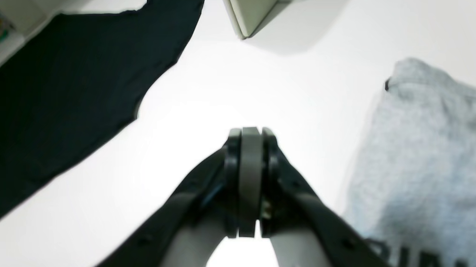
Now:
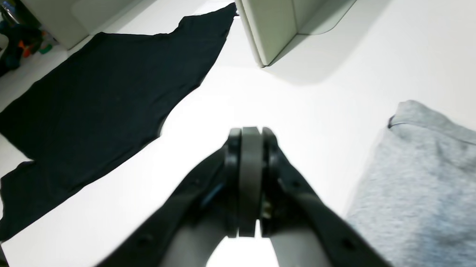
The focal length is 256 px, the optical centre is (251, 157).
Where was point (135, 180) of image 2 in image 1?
[112, 169]
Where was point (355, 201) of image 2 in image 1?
[357, 170]
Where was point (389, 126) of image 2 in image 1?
[386, 88]
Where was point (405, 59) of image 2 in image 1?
[395, 21]
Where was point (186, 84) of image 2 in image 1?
[162, 62]
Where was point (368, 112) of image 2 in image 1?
[360, 78]
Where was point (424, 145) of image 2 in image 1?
[429, 102]
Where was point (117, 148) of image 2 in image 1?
[90, 136]
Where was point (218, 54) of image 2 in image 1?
[193, 29]
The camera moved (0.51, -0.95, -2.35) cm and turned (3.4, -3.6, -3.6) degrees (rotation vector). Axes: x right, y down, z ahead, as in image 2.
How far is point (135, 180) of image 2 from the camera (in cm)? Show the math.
Same point in image 1: (112, 169)
Lens distortion: small
Corrected for the turn = (112, 169) rotated by (-3.4, 3.6, 3.6) degrees = (131, 176)
Parallax in x = 131 − 135 = -4 px, too small to triangulate
Estimated depth ≈ 38.3 cm
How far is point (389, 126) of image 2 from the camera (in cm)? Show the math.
Same point in image 1: (386, 88)
Lens distortion: small
Corrected for the turn = (386, 88) rotated by (-3.4, 3.6, 3.6) degrees = (409, 111)
Parallax in x = 409 − 389 = 20 px
Pixels from centre = 409 − 251 = 158 px
Depth = (focal length × move right − pixels from centre × move ahead) / parallax = (256 × 0.51 − 158 × (-2.35)) / 20 = (130.56 − (-371.3)) / 20 = 501.86 / 20 = 25.1 cm
